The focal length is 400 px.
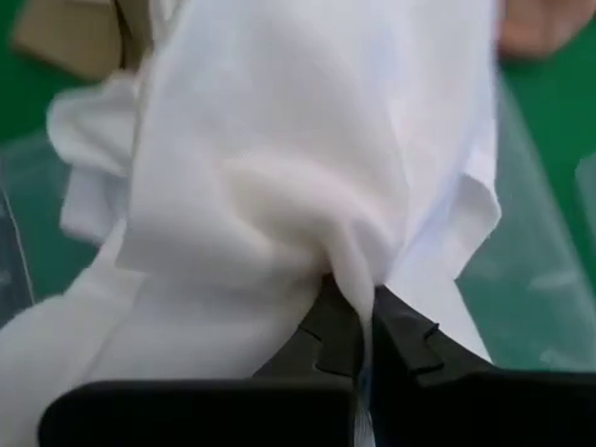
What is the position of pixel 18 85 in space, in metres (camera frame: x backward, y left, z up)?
(-0.336, 0.228, 0.113)

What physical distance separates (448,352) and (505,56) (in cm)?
30.9

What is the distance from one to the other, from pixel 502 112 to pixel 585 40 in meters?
0.087

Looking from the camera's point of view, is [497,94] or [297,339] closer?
[297,339]

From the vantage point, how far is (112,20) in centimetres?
33.1

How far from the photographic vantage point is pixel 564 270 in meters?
0.279

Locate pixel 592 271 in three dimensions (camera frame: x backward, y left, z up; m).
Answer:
(-0.278, -0.214, -0.035)

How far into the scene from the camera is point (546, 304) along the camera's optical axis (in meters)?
0.278

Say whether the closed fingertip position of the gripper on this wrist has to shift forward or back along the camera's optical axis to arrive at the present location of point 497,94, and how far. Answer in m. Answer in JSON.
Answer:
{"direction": "forward", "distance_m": 0.188}

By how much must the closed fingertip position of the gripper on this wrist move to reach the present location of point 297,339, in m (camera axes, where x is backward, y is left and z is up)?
(0.038, 0.016, -0.001)

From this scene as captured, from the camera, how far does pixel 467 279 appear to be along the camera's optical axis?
11.29 inches

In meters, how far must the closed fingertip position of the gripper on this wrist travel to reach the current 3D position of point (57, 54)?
0.341

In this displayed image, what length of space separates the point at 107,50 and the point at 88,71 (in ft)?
0.075

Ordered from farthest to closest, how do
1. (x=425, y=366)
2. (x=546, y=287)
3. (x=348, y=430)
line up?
(x=546, y=287)
(x=425, y=366)
(x=348, y=430)

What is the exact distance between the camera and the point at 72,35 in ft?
1.087

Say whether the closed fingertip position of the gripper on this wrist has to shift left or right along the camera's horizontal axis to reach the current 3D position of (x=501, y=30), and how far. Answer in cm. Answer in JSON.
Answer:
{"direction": "right", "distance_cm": 13.5}

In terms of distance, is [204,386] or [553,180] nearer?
[204,386]

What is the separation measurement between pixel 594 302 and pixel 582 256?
34 millimetres

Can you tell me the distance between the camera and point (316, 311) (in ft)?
0.271

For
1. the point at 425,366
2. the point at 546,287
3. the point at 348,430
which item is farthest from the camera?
the point at 546,287

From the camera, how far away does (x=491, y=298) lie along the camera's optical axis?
0.283m

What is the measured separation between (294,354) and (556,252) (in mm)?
287

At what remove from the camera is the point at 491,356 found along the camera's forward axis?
28.1 centimetres

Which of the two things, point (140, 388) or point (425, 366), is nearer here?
point (140, 388)

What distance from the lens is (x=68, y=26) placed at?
332 mm

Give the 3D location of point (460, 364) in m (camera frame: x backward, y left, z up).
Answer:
(-0.060, -0.025, -0.022)

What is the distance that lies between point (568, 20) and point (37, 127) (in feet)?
1.349
